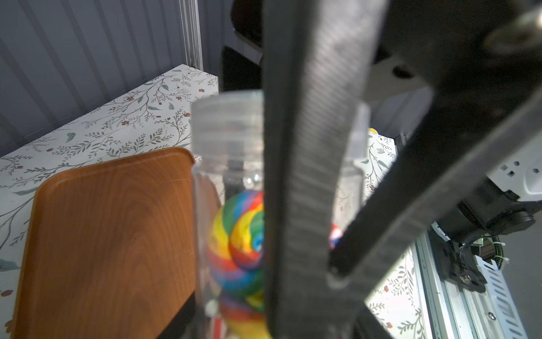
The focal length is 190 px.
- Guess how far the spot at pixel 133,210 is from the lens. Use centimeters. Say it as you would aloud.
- twenty-nine centimetres
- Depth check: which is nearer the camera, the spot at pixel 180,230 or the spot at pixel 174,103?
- the spot at pixel 180,230
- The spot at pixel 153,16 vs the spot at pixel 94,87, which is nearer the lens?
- the spot at pixel 94,87
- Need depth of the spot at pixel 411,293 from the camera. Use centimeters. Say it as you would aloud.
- twenty-nine centimetres
